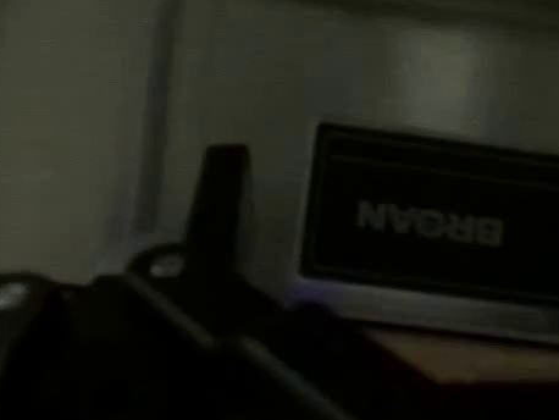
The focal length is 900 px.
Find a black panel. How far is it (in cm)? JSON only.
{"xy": [518, 222], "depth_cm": 17.8}
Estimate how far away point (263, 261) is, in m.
0.170
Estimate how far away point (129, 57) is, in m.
0.173
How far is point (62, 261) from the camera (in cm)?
16.5
